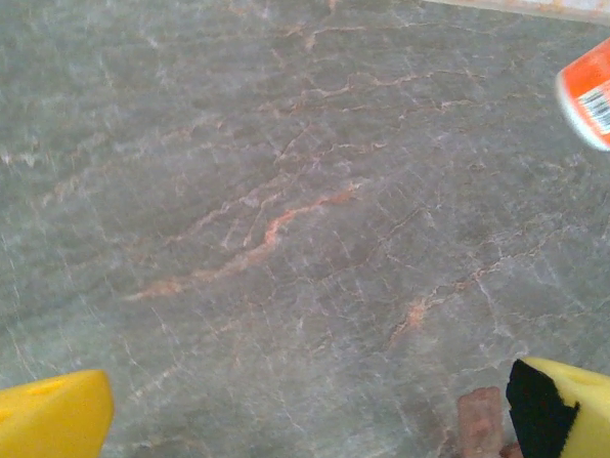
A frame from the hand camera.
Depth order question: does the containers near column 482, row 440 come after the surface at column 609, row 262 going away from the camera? no
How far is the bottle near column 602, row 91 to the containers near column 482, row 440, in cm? 18.4 cm
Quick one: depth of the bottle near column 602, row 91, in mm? 162 mm
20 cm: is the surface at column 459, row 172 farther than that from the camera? yes
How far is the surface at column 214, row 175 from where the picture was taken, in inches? 11.2 in
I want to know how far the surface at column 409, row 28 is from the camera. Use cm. 41.8 cm
